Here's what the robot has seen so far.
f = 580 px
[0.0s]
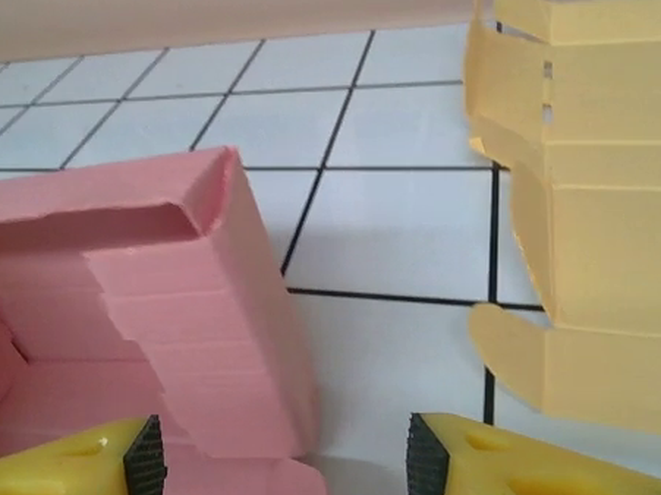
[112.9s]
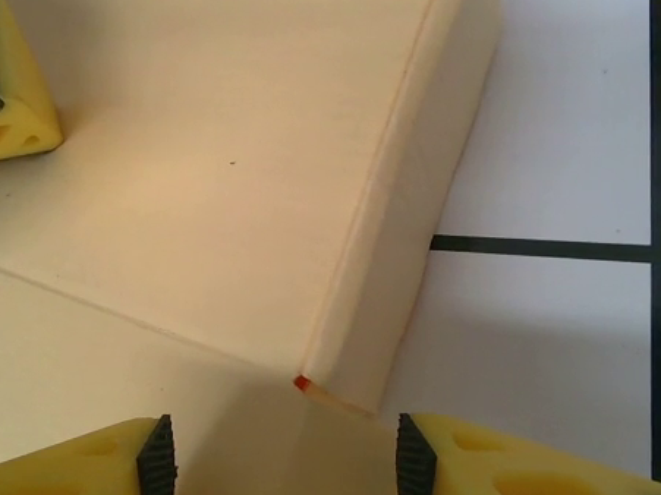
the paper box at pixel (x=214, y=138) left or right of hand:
left
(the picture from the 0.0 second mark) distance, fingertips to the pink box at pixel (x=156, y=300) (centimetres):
8.1
